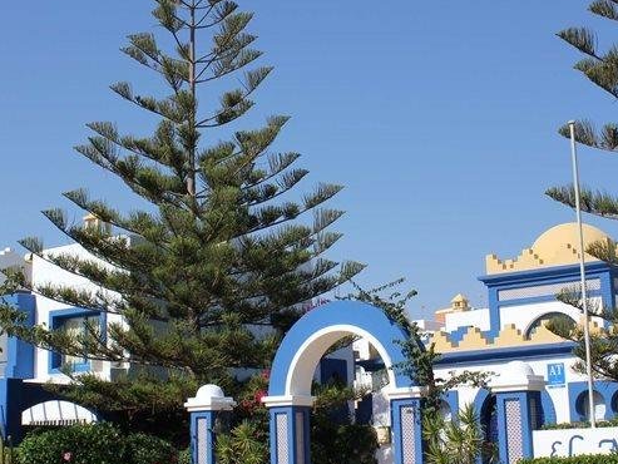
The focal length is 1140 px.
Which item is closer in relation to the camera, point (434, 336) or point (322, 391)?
point (322, 391)

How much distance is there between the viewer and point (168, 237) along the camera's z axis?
1065 inches

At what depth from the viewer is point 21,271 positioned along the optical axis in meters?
25.9

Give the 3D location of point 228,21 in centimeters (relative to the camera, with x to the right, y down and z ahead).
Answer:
(-208, -546, 2967)

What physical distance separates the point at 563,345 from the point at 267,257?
776 cm

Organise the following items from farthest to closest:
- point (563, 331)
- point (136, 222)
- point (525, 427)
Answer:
point (136, 222) > point (563, 331) > point (525, 427)

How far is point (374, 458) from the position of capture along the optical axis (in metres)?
26.1

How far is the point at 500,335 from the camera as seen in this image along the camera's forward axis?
29.7m

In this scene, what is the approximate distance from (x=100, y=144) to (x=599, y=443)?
48.6 ft

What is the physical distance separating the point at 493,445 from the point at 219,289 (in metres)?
8.45

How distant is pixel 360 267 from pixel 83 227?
6.76 meters

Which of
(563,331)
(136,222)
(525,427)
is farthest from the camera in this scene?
(136,222)

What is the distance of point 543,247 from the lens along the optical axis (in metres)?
30.9

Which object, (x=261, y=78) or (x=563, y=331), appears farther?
(x=261, y=78)

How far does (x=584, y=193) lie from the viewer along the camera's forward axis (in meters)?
23.4

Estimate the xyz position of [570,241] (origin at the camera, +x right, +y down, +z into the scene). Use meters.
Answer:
(7.13, 0.26, 30.74)

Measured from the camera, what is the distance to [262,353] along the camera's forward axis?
26586 millimetres

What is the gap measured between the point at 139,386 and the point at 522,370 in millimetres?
9503

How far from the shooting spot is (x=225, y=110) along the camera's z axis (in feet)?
96.2

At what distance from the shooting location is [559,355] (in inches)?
1126

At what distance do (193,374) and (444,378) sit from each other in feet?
24.0

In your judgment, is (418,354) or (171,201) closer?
(418,354)

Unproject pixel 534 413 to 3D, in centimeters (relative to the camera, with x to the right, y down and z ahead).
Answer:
(393, 315, 1972)
